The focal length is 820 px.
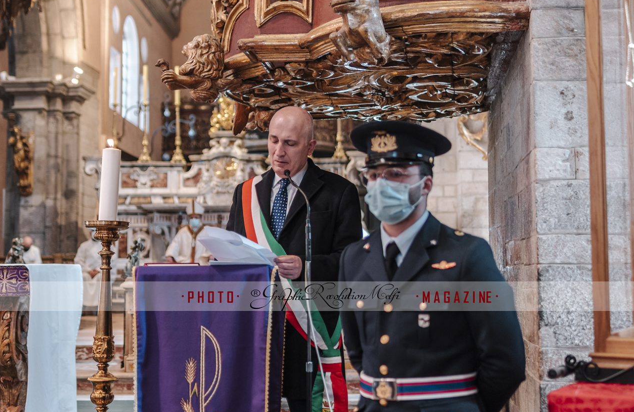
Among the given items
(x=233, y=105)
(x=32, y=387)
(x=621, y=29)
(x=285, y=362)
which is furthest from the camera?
(x=233, y=105)

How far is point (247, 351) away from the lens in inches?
121

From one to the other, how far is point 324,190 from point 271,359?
2.28 feet

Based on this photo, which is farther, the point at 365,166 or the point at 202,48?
the point at 202,48

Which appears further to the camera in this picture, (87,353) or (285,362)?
(87,353)

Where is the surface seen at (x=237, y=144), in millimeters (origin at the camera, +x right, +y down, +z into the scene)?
(-1227, -952, 12717)

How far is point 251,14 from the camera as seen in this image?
3.72 m

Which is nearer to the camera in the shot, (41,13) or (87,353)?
(87,353)

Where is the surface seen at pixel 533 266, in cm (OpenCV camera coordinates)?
(75, 21, 283)

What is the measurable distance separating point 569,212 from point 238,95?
2.01 meters

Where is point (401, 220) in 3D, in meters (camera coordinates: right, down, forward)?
(0.23, 0.04, 2.23)

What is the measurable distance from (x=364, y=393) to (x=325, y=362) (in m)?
0.91

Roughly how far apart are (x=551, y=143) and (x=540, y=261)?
40 cm

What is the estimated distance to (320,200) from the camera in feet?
10.6

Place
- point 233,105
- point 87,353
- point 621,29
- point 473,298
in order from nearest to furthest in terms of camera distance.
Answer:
point 473,298, point 621,29, point 87,353, point 233,105

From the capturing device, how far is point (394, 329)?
221 cm

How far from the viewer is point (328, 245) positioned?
325 cm

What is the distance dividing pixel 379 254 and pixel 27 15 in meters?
13.6

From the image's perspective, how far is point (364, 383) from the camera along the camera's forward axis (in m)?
2.29

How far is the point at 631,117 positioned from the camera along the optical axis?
250 centimetres

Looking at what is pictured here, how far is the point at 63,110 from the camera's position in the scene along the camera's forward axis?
14.4 metres

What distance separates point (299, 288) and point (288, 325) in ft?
0.62

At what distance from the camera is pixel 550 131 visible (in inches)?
109
